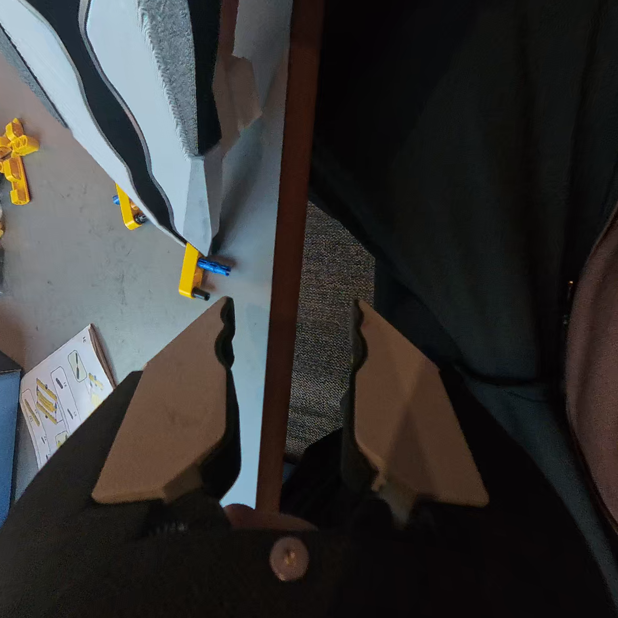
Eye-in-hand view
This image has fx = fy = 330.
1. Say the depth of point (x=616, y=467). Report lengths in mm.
150
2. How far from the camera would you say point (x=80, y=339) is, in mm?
220
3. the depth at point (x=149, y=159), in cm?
12.0
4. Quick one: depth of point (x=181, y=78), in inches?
3.6
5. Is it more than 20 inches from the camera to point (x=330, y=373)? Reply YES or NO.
YES
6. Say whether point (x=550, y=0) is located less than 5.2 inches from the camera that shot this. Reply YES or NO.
NO
